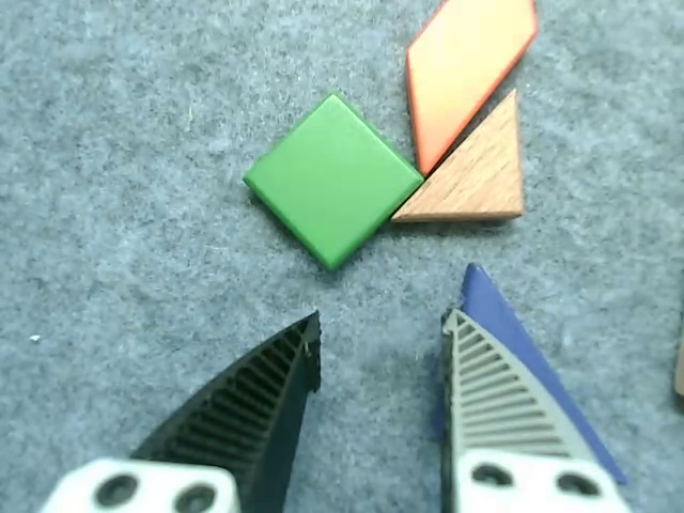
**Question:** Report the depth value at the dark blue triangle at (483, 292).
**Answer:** Its depth is about 0.125 m.

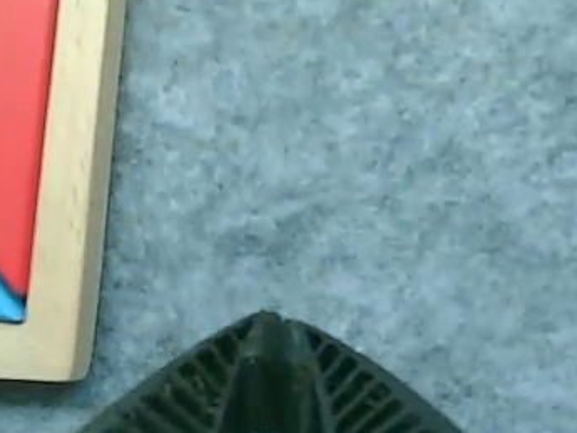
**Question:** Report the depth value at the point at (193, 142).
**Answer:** Its depth is about 0.144 m.

